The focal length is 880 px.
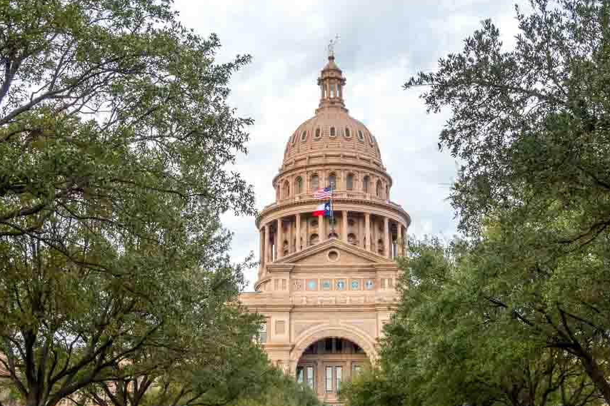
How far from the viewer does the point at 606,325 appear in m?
25.5

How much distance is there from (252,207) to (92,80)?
202 inches

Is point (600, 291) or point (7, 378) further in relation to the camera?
point (7, 378)

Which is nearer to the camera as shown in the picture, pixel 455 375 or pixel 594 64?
pixel 594 64

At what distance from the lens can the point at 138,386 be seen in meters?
39.0

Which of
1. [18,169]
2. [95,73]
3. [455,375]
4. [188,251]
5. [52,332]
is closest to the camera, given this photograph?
[18,169]

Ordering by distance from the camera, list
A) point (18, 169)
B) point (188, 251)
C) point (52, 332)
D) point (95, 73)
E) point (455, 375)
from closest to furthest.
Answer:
1. point (18, 169)
2. point (95, 73)
3. point (188, 251)
4. point (52, 332)
5. point (455, 375)

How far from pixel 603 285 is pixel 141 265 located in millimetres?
11540

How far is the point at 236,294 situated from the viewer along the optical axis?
34886 millimetres

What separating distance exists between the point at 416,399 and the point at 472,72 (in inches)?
1131

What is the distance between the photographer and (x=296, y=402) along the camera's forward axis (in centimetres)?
6323

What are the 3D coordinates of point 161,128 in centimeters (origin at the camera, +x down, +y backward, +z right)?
(-159, -1879, -305)

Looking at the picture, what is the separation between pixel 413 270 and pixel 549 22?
2409cm

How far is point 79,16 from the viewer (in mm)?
16570

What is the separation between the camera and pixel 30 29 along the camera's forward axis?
15.6m

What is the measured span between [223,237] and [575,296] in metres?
14.4

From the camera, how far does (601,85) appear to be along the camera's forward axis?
14143 millimetres

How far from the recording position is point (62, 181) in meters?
15.8

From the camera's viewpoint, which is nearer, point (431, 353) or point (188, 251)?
point (188, 251)

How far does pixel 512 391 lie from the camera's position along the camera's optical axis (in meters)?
37.3

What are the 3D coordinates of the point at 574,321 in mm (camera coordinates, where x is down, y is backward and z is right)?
(3630, -26499, 8237)

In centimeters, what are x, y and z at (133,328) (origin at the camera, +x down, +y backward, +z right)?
(397, -2752, -537)

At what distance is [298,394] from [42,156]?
55.5 meters
